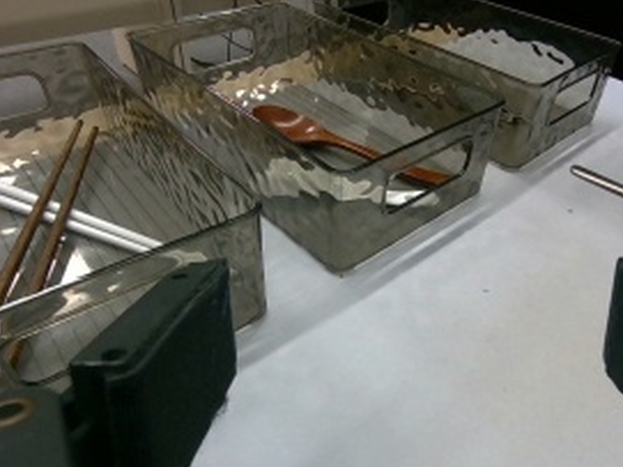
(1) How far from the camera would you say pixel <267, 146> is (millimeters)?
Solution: 308 mm
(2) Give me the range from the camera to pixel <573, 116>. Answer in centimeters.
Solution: 41.9 cm
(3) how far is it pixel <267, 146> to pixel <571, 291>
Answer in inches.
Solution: 8.3 in
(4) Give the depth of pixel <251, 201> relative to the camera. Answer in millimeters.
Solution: 247 mm
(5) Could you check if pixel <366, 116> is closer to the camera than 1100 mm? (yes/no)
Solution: yes
